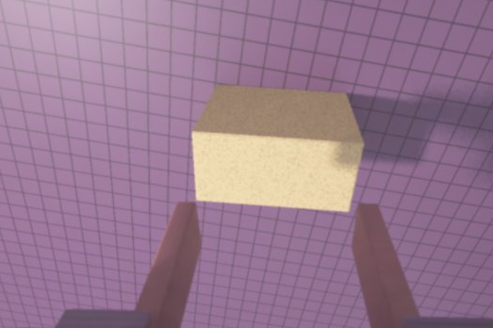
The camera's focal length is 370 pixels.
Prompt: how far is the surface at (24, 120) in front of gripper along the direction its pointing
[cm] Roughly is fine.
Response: 12 cm

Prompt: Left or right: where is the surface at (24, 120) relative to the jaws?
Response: Left

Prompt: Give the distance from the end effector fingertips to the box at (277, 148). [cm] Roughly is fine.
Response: 6 cm

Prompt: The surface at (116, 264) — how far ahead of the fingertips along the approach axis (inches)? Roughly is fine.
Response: 5 in

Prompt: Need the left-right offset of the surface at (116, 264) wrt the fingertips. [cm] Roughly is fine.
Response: Left: 12 cm

